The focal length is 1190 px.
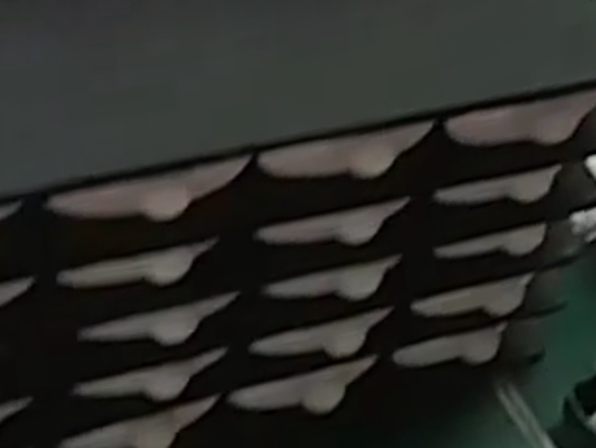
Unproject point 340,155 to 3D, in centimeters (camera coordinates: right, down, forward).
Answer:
(1.2, -1.9, 33.7)

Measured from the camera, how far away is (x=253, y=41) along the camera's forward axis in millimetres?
350

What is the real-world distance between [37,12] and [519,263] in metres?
0.184

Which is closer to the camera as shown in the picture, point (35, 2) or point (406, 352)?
point (35, 2)

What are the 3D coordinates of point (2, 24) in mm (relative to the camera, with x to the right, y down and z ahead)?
(-84, -57, 336)

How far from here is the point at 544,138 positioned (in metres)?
0.355

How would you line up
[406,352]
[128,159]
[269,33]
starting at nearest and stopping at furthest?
[128,159] < [269,33] < [406,352]

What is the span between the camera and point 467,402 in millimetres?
433

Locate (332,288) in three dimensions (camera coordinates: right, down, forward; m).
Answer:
(0.011, 0.020, 0.375)

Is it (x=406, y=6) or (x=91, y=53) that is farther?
(x=406, y=6)

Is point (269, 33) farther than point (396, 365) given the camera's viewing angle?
No

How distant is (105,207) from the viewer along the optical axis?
1.025 feet

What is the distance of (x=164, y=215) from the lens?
1.031 ft

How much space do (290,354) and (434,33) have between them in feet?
0.367

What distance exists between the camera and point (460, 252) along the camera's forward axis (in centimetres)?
39.1

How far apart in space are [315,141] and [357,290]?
0.060 m

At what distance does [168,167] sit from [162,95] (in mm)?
23

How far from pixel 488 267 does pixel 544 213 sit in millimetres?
32

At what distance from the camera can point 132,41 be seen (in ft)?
1.126

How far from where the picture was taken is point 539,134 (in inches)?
13.94

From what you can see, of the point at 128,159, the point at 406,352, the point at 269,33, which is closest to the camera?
the point at 128,159

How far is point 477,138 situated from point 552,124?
0.022 m

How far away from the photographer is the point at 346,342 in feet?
1.269
